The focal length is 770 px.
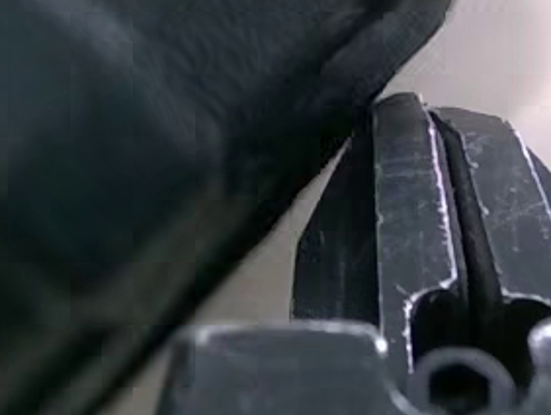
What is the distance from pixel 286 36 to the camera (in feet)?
0.193

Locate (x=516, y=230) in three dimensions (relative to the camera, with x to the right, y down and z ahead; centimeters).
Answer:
(2.1, 0.2, 6.6)

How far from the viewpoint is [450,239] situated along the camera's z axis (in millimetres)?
65

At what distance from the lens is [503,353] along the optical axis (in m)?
0.063

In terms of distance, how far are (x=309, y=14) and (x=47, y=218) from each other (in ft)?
0.084

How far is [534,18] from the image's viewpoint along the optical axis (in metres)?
0.101

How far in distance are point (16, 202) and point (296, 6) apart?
2.6 cm

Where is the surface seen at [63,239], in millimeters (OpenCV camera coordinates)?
(-16, 2, 64)

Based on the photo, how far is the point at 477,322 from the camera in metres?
0.063

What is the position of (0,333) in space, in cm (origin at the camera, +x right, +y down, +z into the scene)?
(-2.2, 1.0, 6.7)

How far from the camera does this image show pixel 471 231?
6.8 centimetres

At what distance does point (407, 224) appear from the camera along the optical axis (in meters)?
0.067

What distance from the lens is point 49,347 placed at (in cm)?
7.1

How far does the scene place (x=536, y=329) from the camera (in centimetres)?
6.1

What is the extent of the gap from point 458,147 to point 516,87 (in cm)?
2.9
